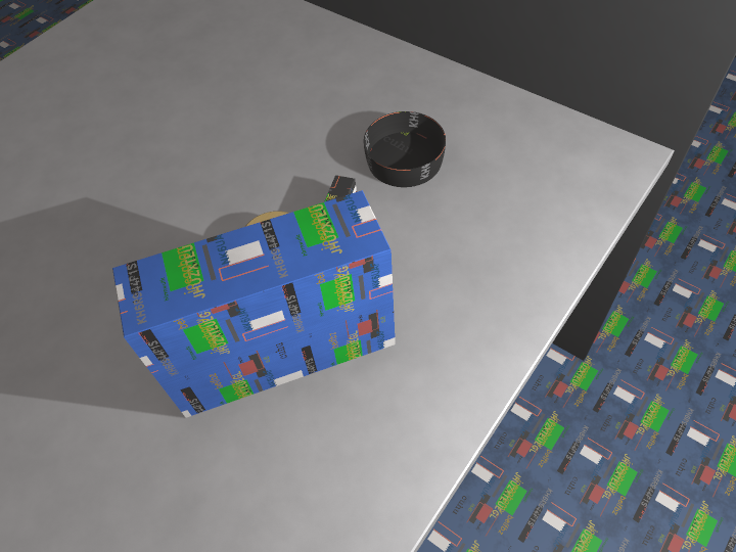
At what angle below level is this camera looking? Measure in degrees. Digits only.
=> 56
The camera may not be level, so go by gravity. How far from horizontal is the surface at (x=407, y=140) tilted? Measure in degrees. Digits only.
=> 0
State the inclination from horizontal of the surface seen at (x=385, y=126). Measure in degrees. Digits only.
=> 85
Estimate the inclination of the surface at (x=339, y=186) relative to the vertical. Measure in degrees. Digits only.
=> 90
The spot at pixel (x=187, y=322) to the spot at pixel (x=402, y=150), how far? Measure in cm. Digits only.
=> 46
